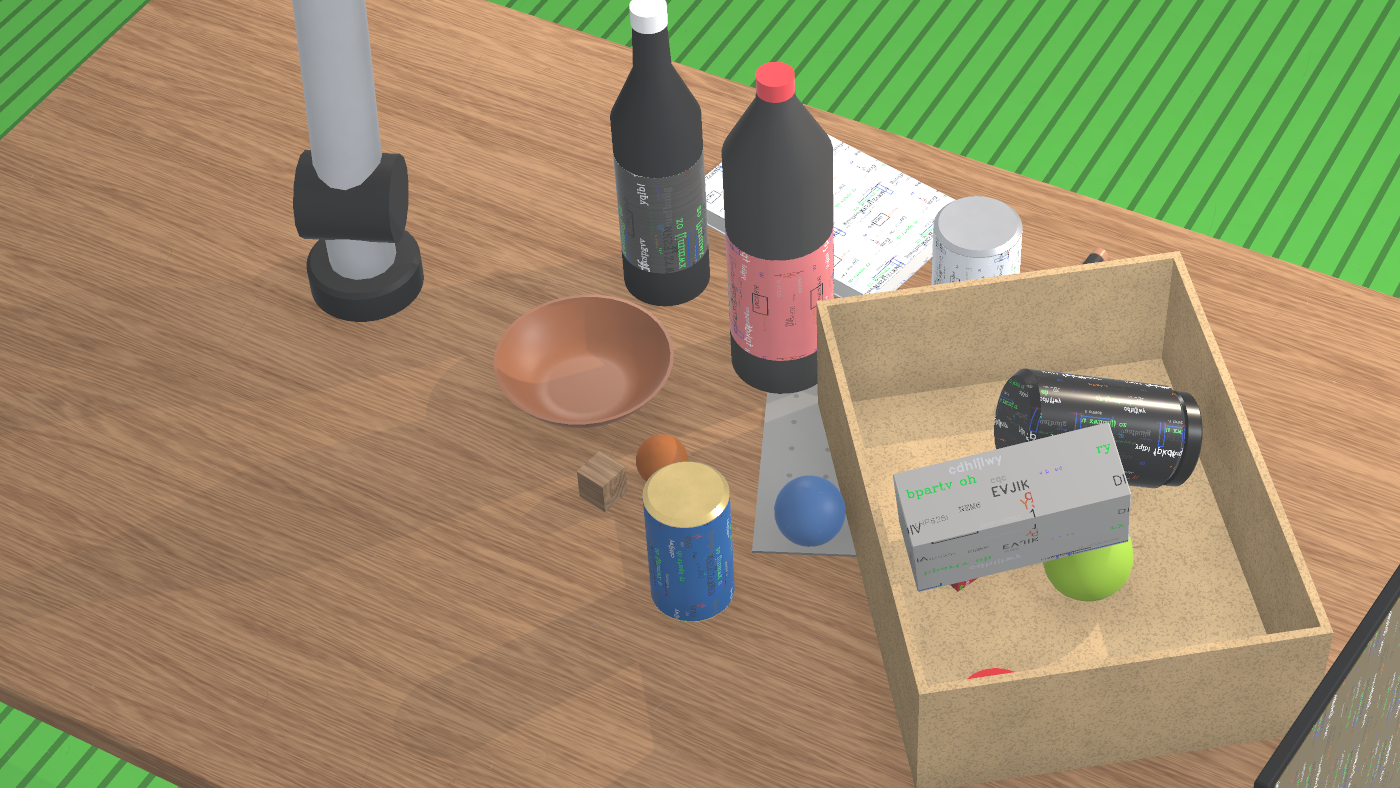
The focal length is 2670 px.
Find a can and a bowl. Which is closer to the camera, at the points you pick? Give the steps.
Can: pixel (689, 541), depth ≈ 201.0 cm
Bowl: pixel (583, 360), depth ≈ 228.1 cm
Depths: 201.0 < 228.1
Closer: can
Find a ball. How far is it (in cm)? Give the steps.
Position in the image: (809, 511)
Edges: (785, 536), (834, 486)
Apparent size = √((834 - 785)² + (536 - 486)²) = 70 px
Physical size ≈ 5.5 cm
Depth = focal length × physical size / apparent size = 2670 × 5.5 / 70 = 209.8 cm
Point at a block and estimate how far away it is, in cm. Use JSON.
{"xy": [602, 481], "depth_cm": 214.9}
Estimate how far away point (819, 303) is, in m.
2.148
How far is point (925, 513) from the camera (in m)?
1.956
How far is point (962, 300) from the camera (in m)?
2.165
